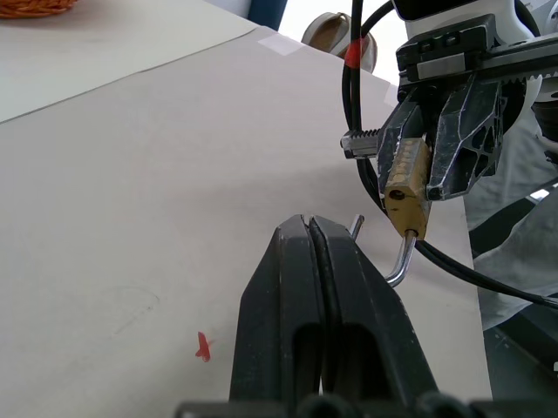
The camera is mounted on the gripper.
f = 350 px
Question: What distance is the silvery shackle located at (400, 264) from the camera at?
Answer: From where the picture was taken, the silvery shackle located at (400, 264) is about 0.116 meters away.

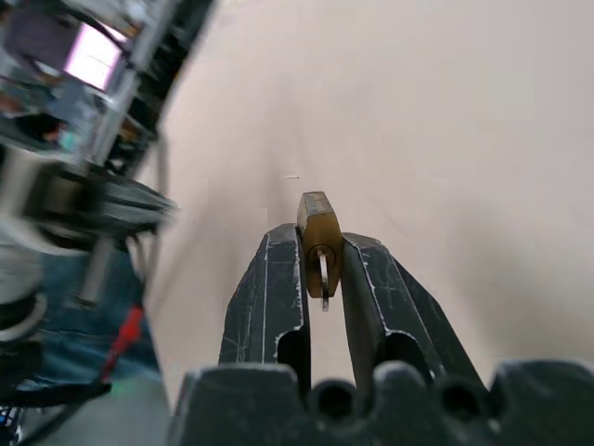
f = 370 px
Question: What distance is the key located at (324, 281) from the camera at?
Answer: From where the picture was taken, the key located at (324, 281) is about 0.089 meters away.

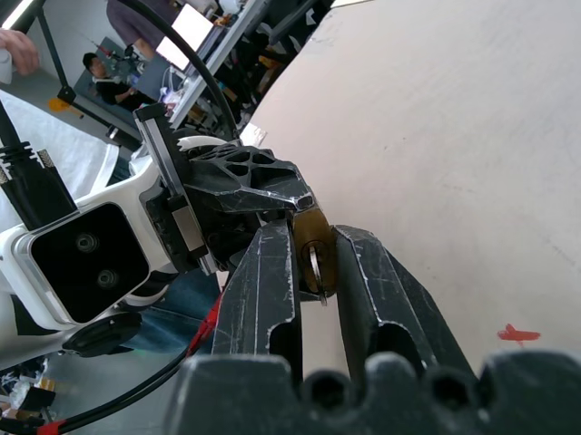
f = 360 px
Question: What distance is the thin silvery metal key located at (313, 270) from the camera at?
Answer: From where the picture was taken, the thin silvery metal key located at (313, 270) is about 0.098 meters away.

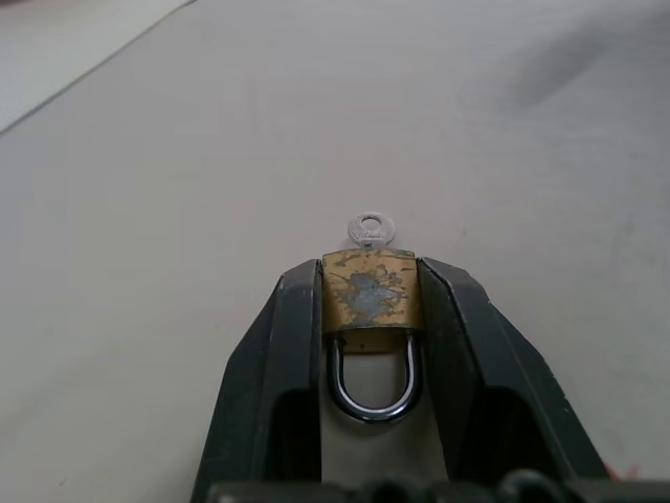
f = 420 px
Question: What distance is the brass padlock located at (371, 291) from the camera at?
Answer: From where the picture was taken, the brass padlock located at (371, 291) is about 0.090 meters away.

